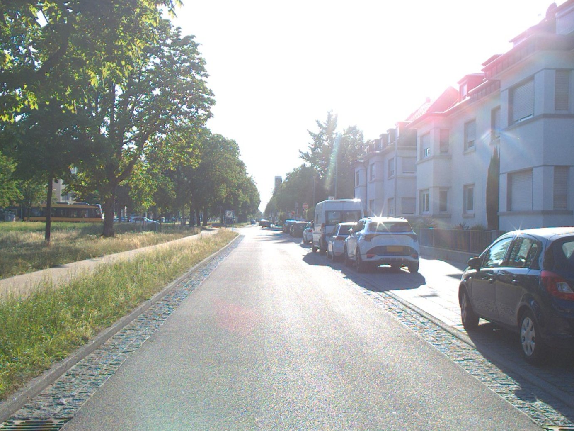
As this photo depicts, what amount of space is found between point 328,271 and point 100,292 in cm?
1072

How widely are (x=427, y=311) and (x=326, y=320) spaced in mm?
2402

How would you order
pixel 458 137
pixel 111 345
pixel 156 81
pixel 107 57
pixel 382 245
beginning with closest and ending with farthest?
1. pixel 111 345
2. pixel 107 57
3. pixel 382 245
4. pixel 156 81
5. pixel 458 137

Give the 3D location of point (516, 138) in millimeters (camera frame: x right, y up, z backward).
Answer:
(8442, 2707, -24775)

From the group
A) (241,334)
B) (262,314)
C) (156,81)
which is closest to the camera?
(241,334)

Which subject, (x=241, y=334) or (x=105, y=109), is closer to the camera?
(x=241, y=334)

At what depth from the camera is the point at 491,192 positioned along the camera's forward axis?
2777 centimetres

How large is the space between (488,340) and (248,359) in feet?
11.5

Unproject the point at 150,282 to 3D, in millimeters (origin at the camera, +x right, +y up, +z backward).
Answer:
(-2893, -1347, -14114)

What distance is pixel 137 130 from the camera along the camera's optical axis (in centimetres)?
3209

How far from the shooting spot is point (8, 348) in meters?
7.00

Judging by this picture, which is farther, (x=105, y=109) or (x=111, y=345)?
(x=105, y=109)

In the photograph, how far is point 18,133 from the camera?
18272 millimetres

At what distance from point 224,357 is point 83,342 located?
1.76m

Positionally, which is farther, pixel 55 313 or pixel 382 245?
pixel 382 245

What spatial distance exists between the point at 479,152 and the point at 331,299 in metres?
21.2

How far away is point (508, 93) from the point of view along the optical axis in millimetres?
25725

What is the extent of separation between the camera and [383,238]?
65.4 feet

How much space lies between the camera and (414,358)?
7808 mm

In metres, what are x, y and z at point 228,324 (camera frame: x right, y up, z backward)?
(-0.89, -1.56, -10.05)

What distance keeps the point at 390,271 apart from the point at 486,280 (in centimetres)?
1150

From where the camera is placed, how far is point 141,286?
13.4 m

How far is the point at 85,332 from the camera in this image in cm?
823
